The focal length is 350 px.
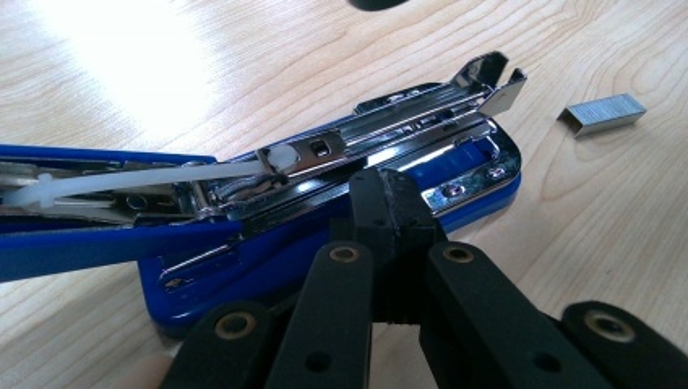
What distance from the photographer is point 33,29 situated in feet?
0.574

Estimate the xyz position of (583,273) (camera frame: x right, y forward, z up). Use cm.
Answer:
(8.1, 11.9, -2.7)

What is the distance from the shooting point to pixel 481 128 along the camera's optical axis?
127 millimetres

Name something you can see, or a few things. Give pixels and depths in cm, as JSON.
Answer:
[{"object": "blue stapler", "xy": [325, 201], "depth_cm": 9.6}]

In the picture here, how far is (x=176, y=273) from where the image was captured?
0.094 m

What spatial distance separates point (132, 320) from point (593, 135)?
0.633ft

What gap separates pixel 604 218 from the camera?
0.434 feet

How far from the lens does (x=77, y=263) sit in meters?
0.066

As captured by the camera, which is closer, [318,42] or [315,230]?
[315,230]

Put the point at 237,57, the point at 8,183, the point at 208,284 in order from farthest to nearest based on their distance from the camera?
the point at 237,57 → the point at 208,284 → the point at 8,183

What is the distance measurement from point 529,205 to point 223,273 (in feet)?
0.366

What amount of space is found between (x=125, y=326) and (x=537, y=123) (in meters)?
0.176

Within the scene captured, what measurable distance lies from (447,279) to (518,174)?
76mm

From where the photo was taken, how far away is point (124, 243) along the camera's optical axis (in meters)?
0.068

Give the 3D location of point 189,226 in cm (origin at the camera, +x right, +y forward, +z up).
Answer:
(-3.3, 7.5, -0.7)

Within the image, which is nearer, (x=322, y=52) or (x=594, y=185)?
(x=594, y=185)

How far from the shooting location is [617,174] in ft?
0.476

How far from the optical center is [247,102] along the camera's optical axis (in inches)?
6.09
